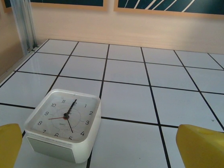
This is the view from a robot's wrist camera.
Planning a pinch grasp: is the small white clock at column 63, row 126 narrower than the 3.8 cm finger gap?
Answer:
no
In this picture, how far from the camera is the small white clock at column 63, row 126?
Answer:
19.4 cm
